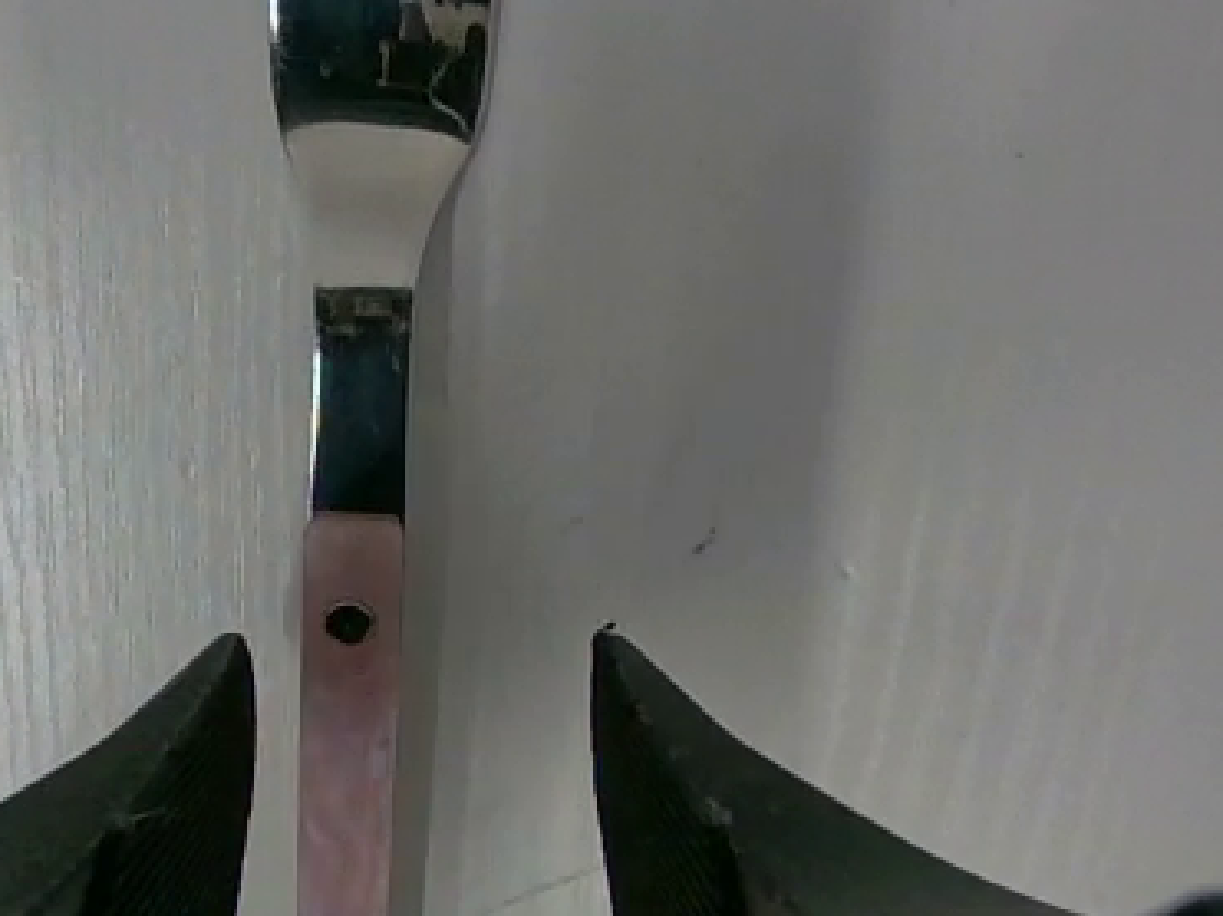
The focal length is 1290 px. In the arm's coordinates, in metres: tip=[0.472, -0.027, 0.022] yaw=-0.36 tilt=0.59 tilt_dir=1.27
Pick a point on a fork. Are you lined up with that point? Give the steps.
Fork: pixel (364, 495)
Where the gripper would land: (416, 633)
Error right in the picture ≈ -0.006 m
Error up in the picture ≈ 0.016 m
Picture right, in the arm's axes = (cos(yaw), sin(yaw)) = (cos(-0.36), sin(-0.36)) = (0.936, -0.352)
Picture up, in the arm's axes = (-sin(yaw), cos(yaw)) = (0.352, 0.936)
Move = error right × picture right + error up × picture up = -0.006 × (0.936, -0.352) + 0.016 × (0.352, 0.936) = (0.000, 0.017) m
Target = tip + move = (0.472, -0.027) + (0.000, 0.017) = (0.472, -0.010) m
Length of the move = √(0.000² + 0.017²) = 0.017 m
Lined up (within 0.02 m)? 0.017 < 0.02, so yes
